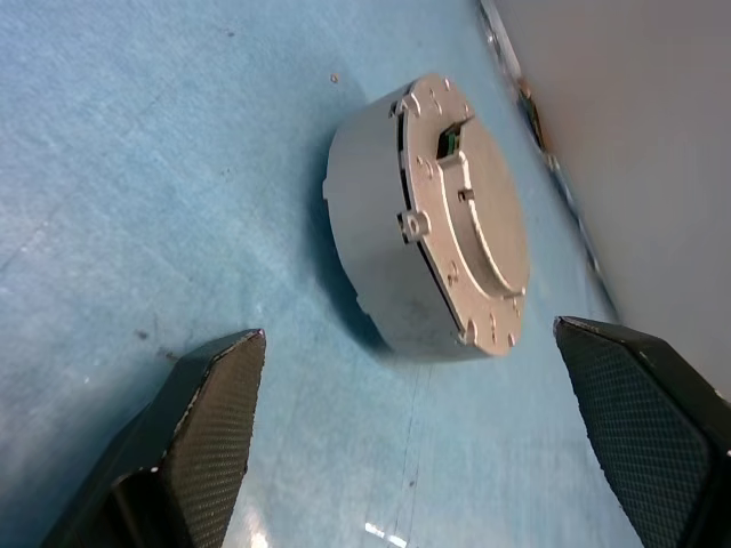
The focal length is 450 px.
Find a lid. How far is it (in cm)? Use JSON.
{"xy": [468, 218], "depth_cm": 14.0}
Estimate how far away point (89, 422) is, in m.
0.085
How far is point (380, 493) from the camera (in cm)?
15.1
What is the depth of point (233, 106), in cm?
13.4
